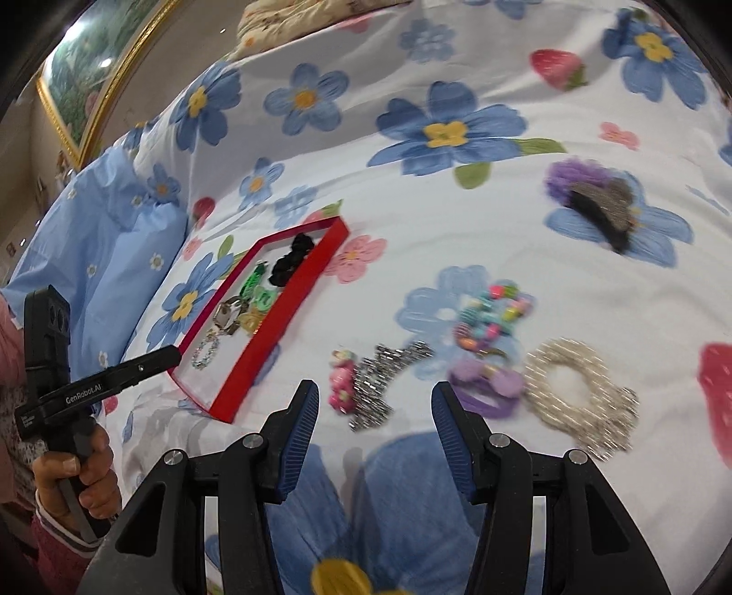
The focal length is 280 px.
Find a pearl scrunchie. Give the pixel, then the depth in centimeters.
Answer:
(579, 394), 12.9 centimeters

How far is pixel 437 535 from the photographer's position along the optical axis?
106 mm

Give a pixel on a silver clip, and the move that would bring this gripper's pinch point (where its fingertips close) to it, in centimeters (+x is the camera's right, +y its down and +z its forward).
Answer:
(382,382), offset (0.7, 1.4, 7.7)

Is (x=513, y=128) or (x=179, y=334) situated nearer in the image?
(x=513, y=128)

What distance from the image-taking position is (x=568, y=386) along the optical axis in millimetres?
135

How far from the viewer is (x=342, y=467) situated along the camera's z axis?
0.472 feet

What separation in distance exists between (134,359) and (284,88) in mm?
571

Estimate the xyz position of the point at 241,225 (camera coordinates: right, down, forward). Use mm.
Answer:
(-295, -201, 568)

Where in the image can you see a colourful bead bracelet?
(492, 316)

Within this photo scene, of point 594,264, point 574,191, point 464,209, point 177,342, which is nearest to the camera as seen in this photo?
point 594,264

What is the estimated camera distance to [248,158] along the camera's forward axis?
554 mm

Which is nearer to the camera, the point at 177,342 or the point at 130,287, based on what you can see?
the point at 177,342

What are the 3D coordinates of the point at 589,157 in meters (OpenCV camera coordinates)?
(0.302, -0.218, 0.257)

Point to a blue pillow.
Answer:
(92, 238)

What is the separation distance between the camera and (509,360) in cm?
17.2

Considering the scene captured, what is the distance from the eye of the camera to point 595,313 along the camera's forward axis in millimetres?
156

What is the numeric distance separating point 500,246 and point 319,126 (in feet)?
1.520

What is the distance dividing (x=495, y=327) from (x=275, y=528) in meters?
0.213

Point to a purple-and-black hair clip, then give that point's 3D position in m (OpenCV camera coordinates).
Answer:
(595,202), at (0.207, -0.104, 0.184)

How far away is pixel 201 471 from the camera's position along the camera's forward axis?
0.207 ft

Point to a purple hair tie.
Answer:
(487, 387)

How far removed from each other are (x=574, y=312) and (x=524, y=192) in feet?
0.572

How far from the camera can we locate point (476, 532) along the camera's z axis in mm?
99
